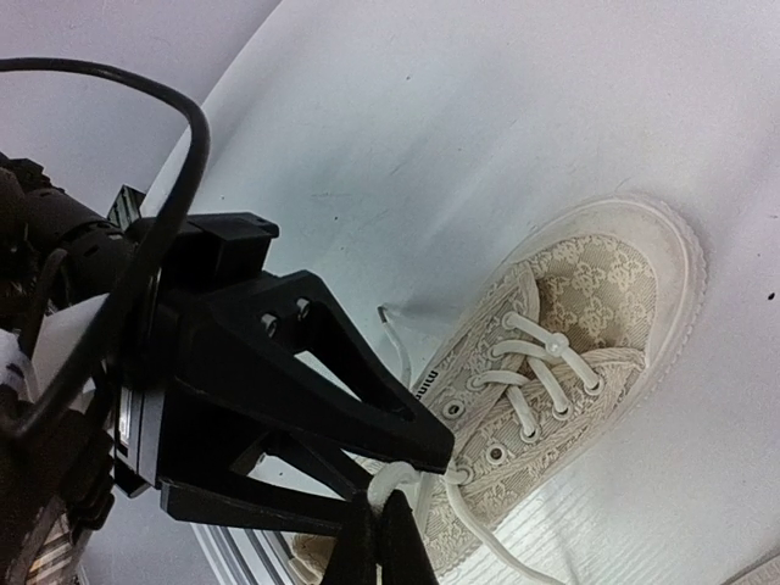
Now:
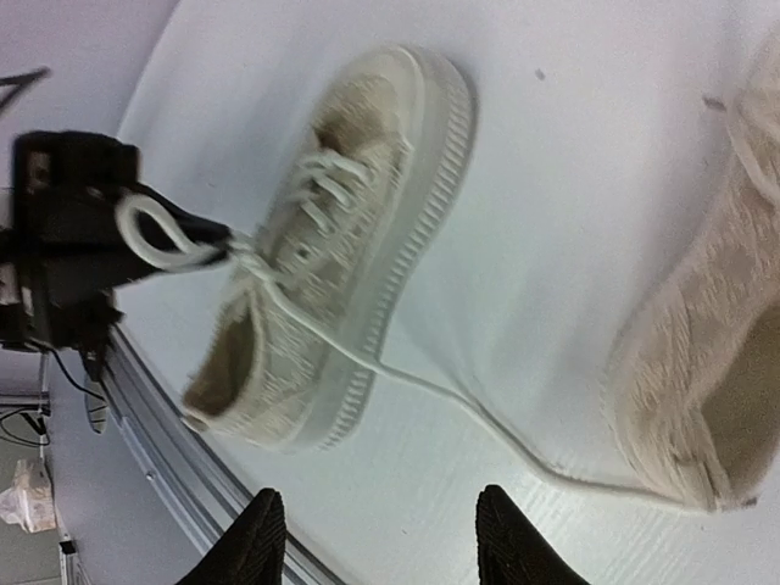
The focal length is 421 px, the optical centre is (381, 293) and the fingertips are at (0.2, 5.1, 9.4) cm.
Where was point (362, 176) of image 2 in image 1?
[588, 385]
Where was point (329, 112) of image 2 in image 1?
[559, 260]
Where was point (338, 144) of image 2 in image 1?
[548, 293]
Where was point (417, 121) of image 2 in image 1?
[667, 339]
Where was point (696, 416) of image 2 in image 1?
out of view
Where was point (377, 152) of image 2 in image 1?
[612, 362]
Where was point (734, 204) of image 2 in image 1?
out of view
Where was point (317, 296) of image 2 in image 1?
[494, 503]
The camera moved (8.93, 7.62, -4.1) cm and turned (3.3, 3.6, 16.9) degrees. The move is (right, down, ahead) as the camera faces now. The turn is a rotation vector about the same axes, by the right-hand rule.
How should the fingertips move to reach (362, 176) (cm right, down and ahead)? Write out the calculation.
Match in image 1: (588, 385)
Lens distortion: too large to triangulate
Depth by eye ≈ 19.3 cm
Right of the camera = (x - centre x) · depth / focal length = (362 - 381) · 19.3 / 421 = -0.9 cm
Down from the camera = (y - centre y) · depth / focal length = (176 - 293) · 19.3 / 421 = -5.4 cm
From the fingertips = (right, down, depth) - fingertips = (-0.9, -5.4, 19.3) - (0.2, 5.1, 9.4) = (-1.1, -10.5, 9.9) cm
Between the fingers? no
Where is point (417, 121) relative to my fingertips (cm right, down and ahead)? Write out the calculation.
Match in image 1: (667, 339)
Lens distortion: too large to triangulate
Depth by eye ≈ 19.0 cm
Right of the camera ≈ 1.7 cm
Down from the camera ≈ -8.3 cm
From the fingertips = (right, down, depth) - fingertips = (1.7, -8.3, 19.0) - (0.2, 5.1, 9.4) = (1.5, -13.4, 9.6) cm
Between the fingers? no
